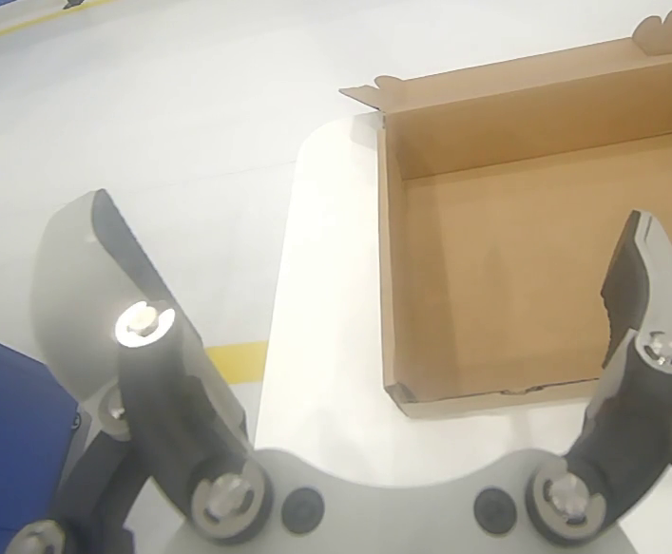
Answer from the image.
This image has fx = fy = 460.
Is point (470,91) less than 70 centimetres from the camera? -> yes
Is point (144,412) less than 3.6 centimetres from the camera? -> no
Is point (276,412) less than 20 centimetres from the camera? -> no
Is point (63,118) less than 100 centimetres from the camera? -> no
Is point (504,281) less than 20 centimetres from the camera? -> no
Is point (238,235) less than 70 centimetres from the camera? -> no
